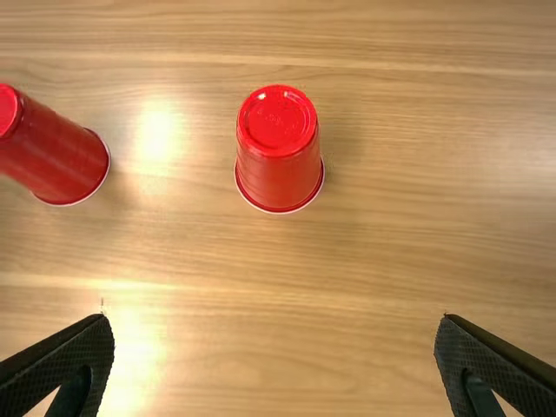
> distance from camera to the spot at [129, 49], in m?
0.42 m
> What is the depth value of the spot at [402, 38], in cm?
41 cm
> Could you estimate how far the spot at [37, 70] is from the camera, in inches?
16 in
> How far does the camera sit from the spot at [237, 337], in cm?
33 cm
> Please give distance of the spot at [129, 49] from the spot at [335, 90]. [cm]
26 cm
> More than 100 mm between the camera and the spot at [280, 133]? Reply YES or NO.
YES
